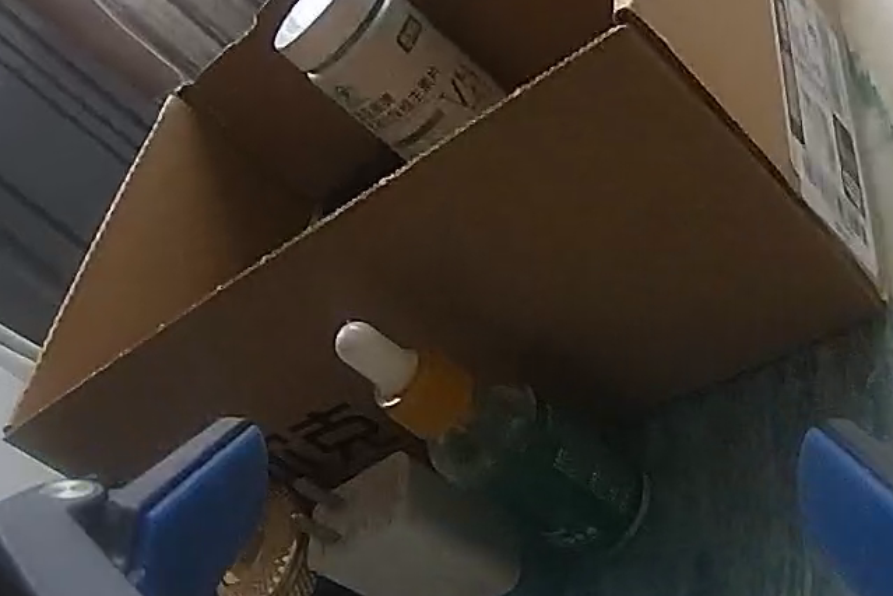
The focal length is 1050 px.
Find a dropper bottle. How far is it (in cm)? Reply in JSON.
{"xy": [502, 445], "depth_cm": 25.5}
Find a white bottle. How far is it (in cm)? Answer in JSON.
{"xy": [355, 34], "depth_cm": 41.8}
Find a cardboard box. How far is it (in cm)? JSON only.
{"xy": [619, 242], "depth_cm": 25.1}
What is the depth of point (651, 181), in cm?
23.5
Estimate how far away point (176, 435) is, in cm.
34.6
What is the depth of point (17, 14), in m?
1.33
